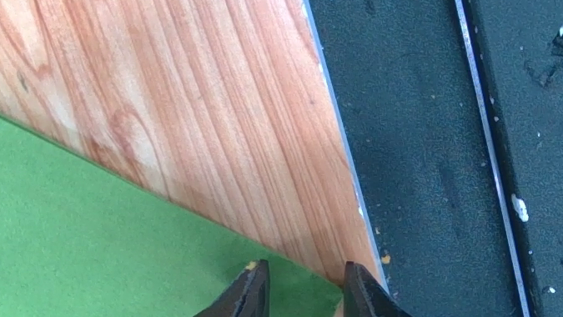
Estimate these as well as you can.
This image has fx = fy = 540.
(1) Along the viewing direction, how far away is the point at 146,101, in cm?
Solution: 15.2 cm
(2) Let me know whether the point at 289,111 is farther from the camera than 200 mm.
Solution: nope
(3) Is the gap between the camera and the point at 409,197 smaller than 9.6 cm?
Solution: nope
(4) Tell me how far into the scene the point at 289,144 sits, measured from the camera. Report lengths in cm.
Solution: 14.7 cm
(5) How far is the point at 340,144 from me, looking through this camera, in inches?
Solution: 5.7 in
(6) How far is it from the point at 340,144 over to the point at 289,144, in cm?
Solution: 1.4 cm
